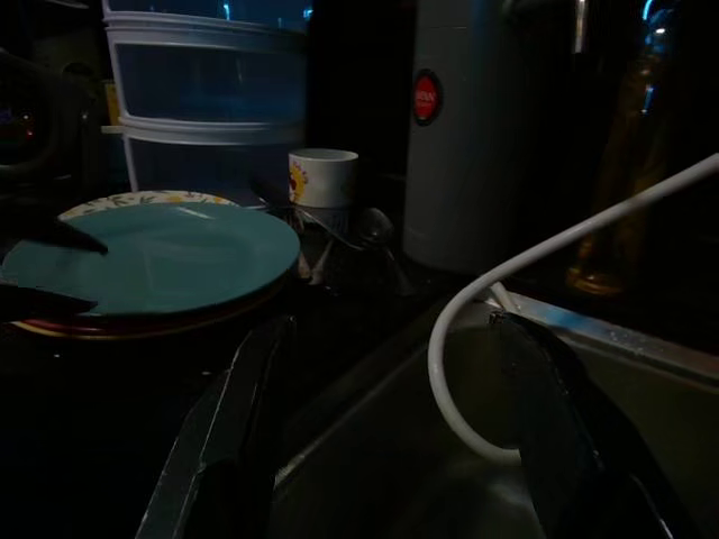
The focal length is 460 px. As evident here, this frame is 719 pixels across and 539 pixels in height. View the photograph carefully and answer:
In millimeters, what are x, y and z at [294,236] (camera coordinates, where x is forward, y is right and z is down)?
(385, -56, -22)

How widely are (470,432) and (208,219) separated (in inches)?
11.75

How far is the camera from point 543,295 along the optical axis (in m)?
0.43

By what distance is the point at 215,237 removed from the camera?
0.41m

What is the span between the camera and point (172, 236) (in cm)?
40.7

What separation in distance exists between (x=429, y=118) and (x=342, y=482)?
0.30 m

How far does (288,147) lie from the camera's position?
55.6 centimetres

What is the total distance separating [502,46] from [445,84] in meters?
0.05

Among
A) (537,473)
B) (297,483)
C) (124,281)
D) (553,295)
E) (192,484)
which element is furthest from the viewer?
(553,295)

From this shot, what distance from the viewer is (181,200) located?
0.46 metres

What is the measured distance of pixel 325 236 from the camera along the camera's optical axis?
1.667ft

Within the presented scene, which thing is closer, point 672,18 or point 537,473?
point 537,473

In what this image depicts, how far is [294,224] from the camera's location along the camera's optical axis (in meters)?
0.53

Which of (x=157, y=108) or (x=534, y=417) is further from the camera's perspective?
(x=157, y=108)

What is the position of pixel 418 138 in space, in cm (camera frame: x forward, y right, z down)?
(41.8, 5.3, -11.3)

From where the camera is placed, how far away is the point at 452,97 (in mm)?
380

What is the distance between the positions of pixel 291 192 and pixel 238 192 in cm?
6.7

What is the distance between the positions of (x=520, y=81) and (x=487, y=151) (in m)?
0.06

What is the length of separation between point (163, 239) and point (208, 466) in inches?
14.67

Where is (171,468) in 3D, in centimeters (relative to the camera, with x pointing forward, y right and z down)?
(6.5, -2.7, 3.0)

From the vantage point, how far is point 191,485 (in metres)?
0.06

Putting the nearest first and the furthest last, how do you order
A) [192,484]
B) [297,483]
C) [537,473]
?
[192,484]
[537,473]
[297,483]

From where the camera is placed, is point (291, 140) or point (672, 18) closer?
point (672, 18)
